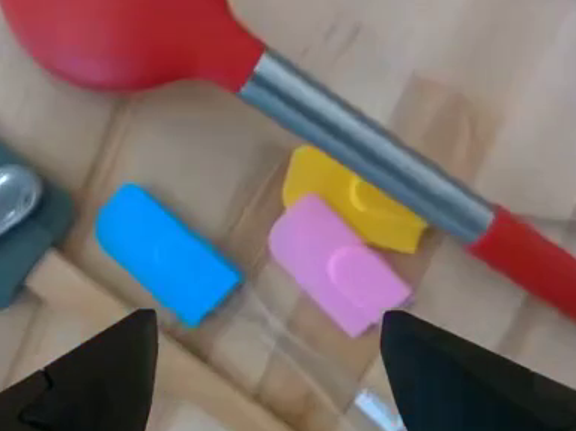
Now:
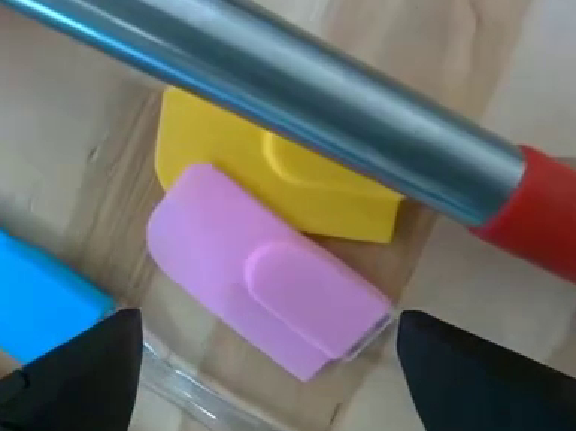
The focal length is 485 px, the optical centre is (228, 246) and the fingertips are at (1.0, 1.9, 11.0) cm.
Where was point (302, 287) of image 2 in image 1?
[361, 275]
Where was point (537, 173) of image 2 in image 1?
[501, 220]
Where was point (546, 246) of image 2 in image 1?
[505, 260]
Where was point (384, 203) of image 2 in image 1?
[414, 228]
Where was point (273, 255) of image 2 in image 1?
[347, 255]
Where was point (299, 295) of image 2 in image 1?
[359, 280]
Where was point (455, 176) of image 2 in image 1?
[459, 215]
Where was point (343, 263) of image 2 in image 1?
[386, 262]
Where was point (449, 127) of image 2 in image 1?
[457, 189]
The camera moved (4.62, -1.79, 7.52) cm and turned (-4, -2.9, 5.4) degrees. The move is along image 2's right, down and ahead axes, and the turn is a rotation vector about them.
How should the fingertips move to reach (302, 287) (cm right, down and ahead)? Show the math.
Match in image 1: (361, 275)
Lens distortion: small
With the camera's turn undone = (361, 275) rotated by (4, 2.9, -5.4) degrees = (388, 227)
Disparity in x = 388 - 302 = 86 px
Pixels from centre = 388 - 228 = 160 px
Depth = (focal length * move right - pixels from centre * move ahead) / disparity = (485 * 4.62 - 160 * 7.52) / 86 = (2240.7 - 1203.2) / 86 = 1037.5 / 86 = 12.1 cm
Right of the camera = (x - centre x) * depth / focal length = (302 - 228) * 12.1 / 485 = 1.8 cm
Down from the camera = (y - centre y) * depth / focal length = (287 - 246) * 12.1 / 485 = 1.0 cm
From the fingertips = (right, down, depth) - fingertips = (1.8, 1.0, 12.1) - (1.0, 1.9, 11.0) = (0.8, -0.9, 1.1) cm
Between the fingers? maybe
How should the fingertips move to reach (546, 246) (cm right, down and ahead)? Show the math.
Match in image 1: (505, 260)
Lens distortion: small
With the camera's turn undone = (505, 260) rotated by (4, 2.9, -5.4) degrees = (538, 198)
Disparity in y = 198 - 246 = -48 px
Pixels from centre = 198 - 246 = -48 px
Depth = (focal length * move down - pixels from centre * move ahead) / disparity = (485 * (-1.79) - (-48) * 7.52) / (-48) = (-868.15 - (-360.96)) / (-48) = -507.19 / (-48) = 10.6 cm
Right of the camera = (x - centre x) * depth / focal length = (546 - 228) * 10.6 / 485 = 7.0 cm
Down from the camera = (y - centre y) * depth / focal length = (246 - 246) * 10.6 / 485 = 0.0 cm
From the fingertips = (right, down, depth) - fingertips = (7.0, 0.0, 10.6) - (1.0, 1.9, 11.0) = (6.0, -1.9, -0.4) cm
Between the fingers? no
